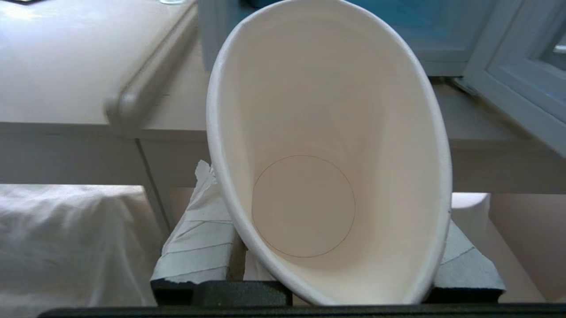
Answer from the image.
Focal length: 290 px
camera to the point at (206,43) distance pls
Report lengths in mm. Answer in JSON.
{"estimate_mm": 343}
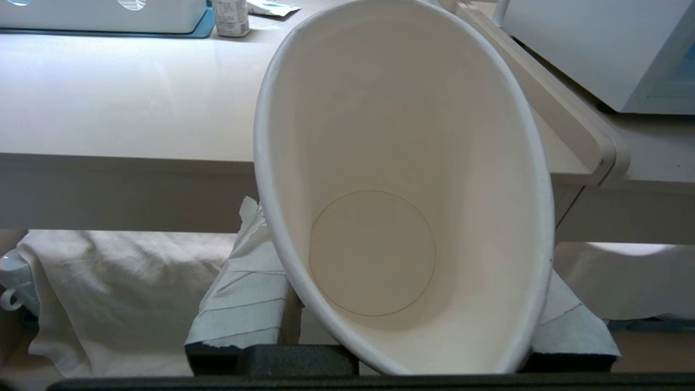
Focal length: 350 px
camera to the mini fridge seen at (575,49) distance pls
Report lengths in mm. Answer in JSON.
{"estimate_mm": 465}
